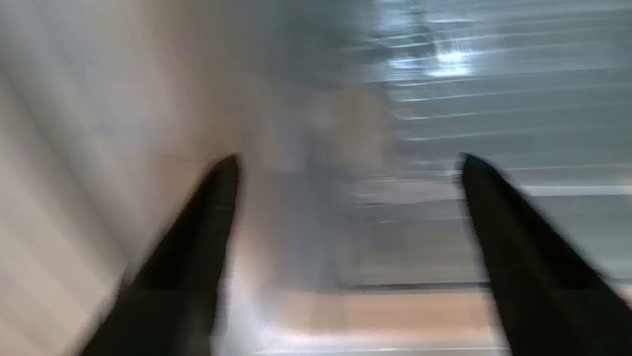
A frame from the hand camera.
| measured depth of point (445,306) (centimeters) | 21 |
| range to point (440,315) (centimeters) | 21 |
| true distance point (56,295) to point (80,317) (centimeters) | 2 |
